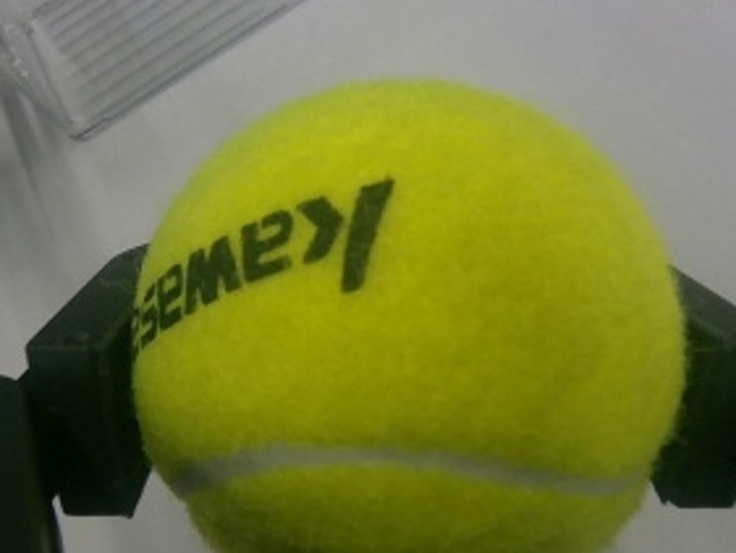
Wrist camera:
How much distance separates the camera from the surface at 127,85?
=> Maybe 23.8 cm.
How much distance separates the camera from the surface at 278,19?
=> Maybe 23.9 cm.
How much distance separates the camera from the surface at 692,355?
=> Maybe 7.5 cm.
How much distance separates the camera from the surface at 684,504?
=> Maybe 8.0 cm.
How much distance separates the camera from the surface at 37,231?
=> Maybe 22.1 cm.
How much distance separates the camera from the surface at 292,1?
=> Maybe 24.0 cm.
